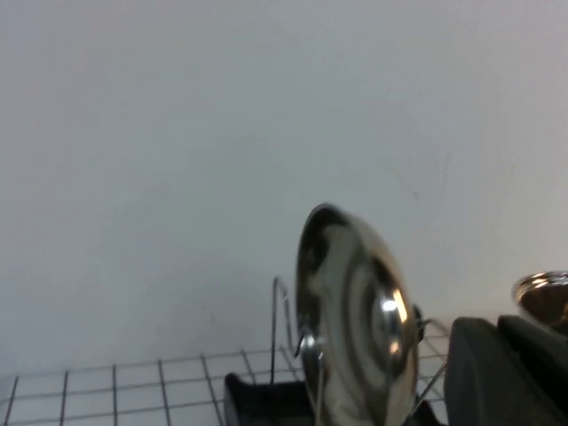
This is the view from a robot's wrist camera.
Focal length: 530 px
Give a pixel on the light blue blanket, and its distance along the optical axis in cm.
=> not in view
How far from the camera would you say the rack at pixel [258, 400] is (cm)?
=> 57
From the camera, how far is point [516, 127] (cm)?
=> 67
